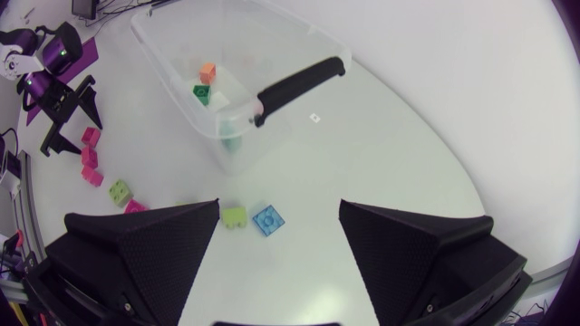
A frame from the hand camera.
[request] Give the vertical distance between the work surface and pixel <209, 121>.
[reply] Measured up from the work surface, pixel <209, 121> is at 176mm.
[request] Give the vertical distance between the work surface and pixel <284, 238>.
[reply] Measured up from the work surface, pixel <284, 238> is at 0mm.
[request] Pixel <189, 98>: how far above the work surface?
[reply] Pixel <189, 98> is 177mm above the work surface.
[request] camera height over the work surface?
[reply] The lens's height over the work surface is 294mm.
